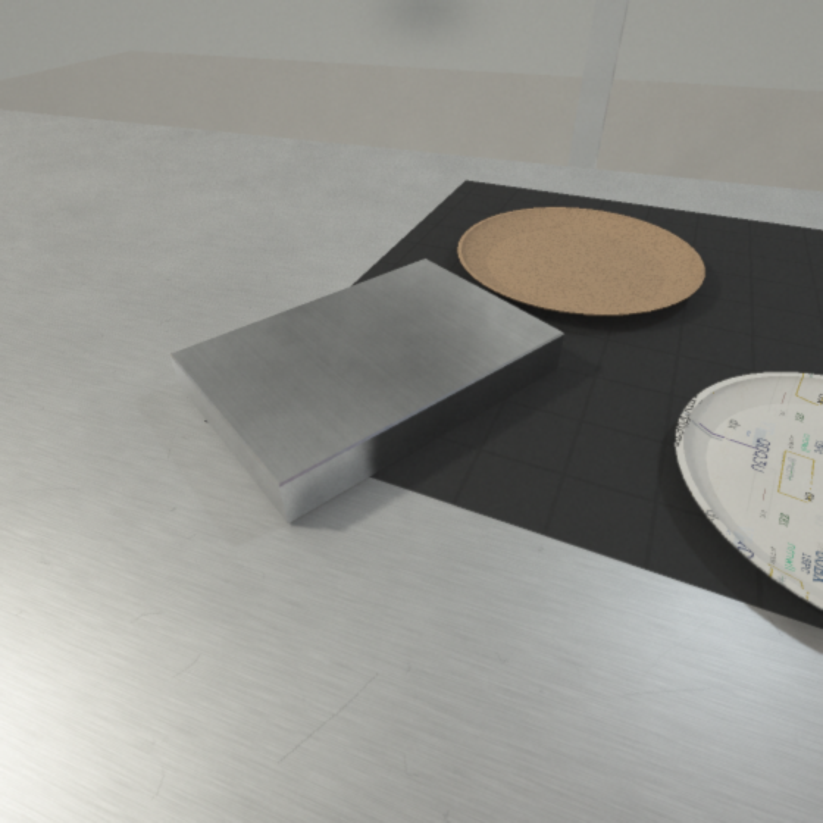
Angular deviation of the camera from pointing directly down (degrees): 49
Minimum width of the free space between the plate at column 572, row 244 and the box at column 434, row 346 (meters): 0.017
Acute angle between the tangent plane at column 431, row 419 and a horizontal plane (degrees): 90
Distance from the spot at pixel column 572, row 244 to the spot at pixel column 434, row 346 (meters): 0.175
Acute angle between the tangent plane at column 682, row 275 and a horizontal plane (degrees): 23
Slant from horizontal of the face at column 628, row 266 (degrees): 0
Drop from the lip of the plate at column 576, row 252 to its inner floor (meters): 0.008
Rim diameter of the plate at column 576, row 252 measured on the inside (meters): 0.142
